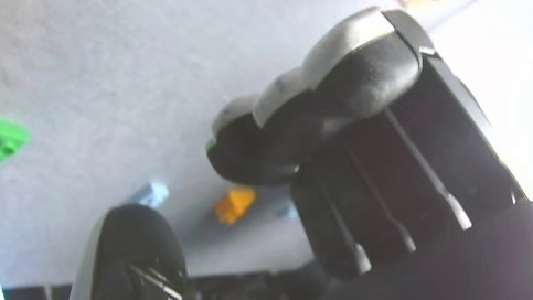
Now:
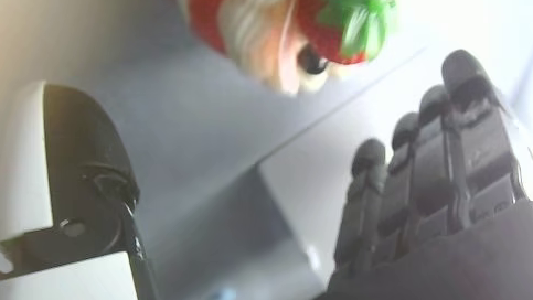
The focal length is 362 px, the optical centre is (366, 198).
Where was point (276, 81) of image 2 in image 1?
[416, 2]
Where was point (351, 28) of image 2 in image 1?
out of view
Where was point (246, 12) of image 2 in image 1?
out of view
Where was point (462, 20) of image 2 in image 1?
out of view
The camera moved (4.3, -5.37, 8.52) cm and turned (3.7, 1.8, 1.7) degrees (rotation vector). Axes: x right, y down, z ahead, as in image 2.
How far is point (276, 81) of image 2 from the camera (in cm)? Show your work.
Match in image 1: (416, 2)
Lens distortion: small
Without the rotation = (416, 2) rotated by (-3.7, -1.8, -1.7) degrees = (398, 31)
Shift in x = 398 - 276 = 122 px
Pixels from centre = 398 - 366 = 32 px
Depth = (focal length * move right - pixels from centre * move ahead) / shift = (362 * 4.3 - 32 * 8.52) / 122 = (1556.6 - 272.64) / 122 = 1283.96 / 122 = 10.5 cm
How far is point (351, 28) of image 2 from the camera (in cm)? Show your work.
Match in image 1: out of view, so can't triangulate
Estimated depth: about 8.4 cm
